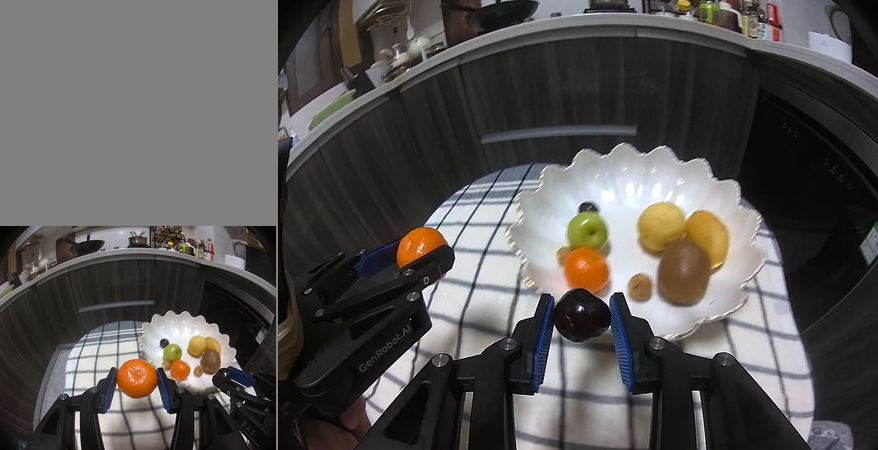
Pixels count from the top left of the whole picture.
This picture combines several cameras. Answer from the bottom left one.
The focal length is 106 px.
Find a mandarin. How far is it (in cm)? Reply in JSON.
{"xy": [137, 378], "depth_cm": 9.9}
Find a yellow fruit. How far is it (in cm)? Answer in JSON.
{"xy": [197, 345], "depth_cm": 25.4}
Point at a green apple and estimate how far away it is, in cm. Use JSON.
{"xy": [172, 352], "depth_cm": 24.3}
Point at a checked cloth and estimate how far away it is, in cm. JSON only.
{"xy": [96, 350], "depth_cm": 32.1}
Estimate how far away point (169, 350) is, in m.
0.247
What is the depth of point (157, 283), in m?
0.648
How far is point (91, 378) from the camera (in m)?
0.245
